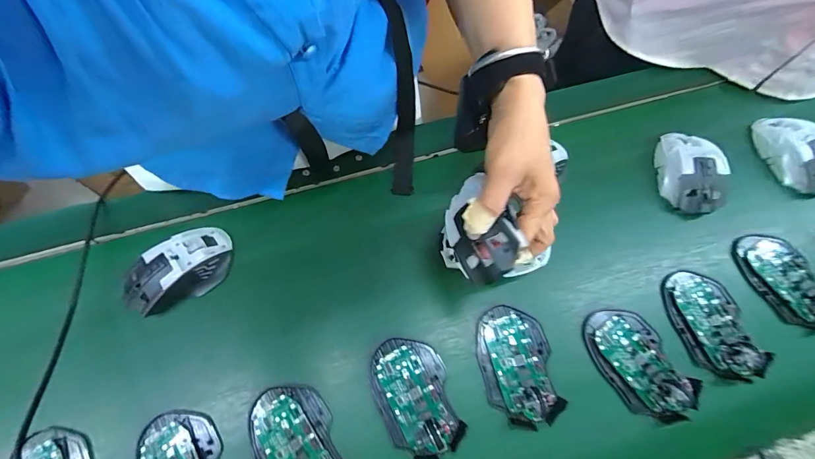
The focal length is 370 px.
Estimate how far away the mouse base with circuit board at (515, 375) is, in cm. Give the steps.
Endpoints: (497, 305), (537, 430)
Physical size ≈ 13.1 cm
Size in pixels = sqrt((537 - 497)^2 + (430 - 305)^2) = 131 px
Distance from the camera = focal length * physical size / size in pixels = 370 * 13.1 / 131 = 37.0 cm
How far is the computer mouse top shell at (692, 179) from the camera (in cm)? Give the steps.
Endpoints: (692, 135), (692, 215)
Physical size ≈ 9.8 cm
Size in pixels = 215 - 135 = 80 px
Distance from the camera = focal length * physical size / size in pixels = 370 * 9.8 / 80 = 45.3 cm
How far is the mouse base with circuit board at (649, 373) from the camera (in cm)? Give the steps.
Endpoints: (590, 313), (687, 420)
Physical size ≈ 14.6 cm
Size in pixels = sqrt((687 - 590)^2 + (420 - 313)^2) = 144 px
Distance from the camera = focal length * physical size / size in pixels = 370 * 14.6 / 144 = 37.5 cm
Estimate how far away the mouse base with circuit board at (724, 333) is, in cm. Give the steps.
Endpoints: (671, 272), (750, 382)
Physical size ≈ 14.2 cm
Size in pixels = sqrt((750 - 671)^2 + (382 - 272)^2) = 135 px
Distance from the camera = focal length * physical size / size in pixels = 370 * 14.2 / 135 = 38.9 cm
